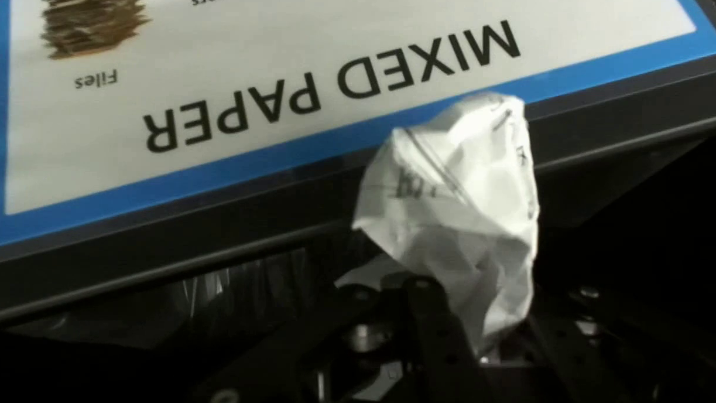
Distance of the spot at pixel [135, 120] from the lens? In cm, please. Digits only.
17.0
I need to know which of the spot at pixel [230, 144] and the spot at pixel [370, 343] is farther from the camera.
spot at pixel [230, 144]
How far away does the spot at pixel [115, 227] sit from the point where this was shot? In cm, please. Digits only.
15.5
I'm checking: the spot at pixel [82, 39] further than 30 centimetres from the camera?
no
What's the camera depth reading for the spot at pixel [102, 10]? In cm, please. Digits only.
19.2
What depth would a depth sensor at the camera report for the spot at pixel [688, 13]? In cm, please. Digits only.
16.9
